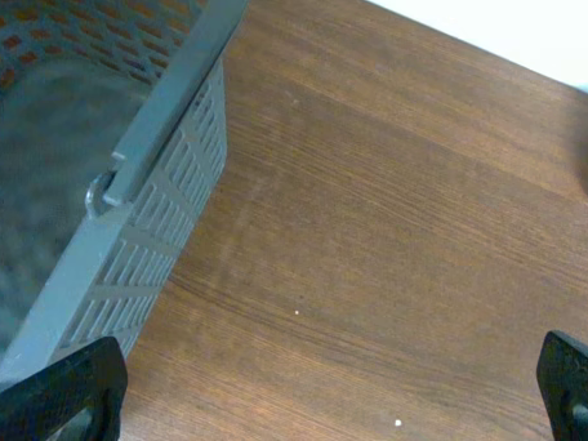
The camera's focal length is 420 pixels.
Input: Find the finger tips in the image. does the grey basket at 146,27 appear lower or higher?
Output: higher
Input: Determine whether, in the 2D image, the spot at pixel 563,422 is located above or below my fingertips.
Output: below
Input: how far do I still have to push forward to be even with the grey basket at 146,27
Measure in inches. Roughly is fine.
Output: roughly 13in
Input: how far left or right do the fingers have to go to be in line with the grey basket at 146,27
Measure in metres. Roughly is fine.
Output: left: 0.17m
